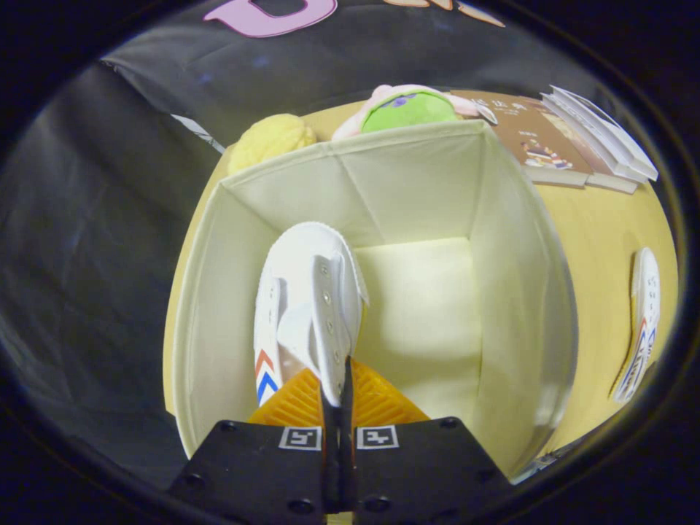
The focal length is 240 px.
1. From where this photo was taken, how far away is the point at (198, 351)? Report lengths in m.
about 0.130 m
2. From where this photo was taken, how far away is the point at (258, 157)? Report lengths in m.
about 0.320 m
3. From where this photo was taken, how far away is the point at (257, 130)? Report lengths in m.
about 0.332 m
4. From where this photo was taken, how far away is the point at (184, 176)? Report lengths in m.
about 0.558 m
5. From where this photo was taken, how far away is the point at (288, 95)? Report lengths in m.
about 0.493 m
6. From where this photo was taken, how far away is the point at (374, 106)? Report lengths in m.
about 0.256 m
